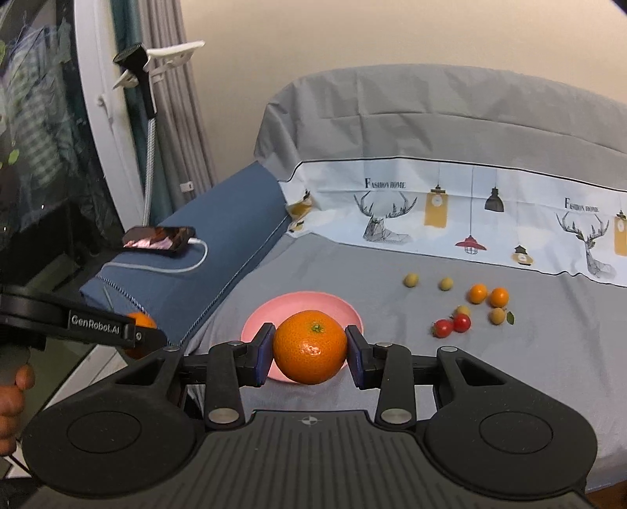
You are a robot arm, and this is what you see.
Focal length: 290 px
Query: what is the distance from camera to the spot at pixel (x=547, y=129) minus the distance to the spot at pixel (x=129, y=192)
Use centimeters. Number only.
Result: -52.1
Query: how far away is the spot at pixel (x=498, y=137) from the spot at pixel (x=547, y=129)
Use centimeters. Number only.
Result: 16.9
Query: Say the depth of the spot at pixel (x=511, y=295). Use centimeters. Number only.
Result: 49.4
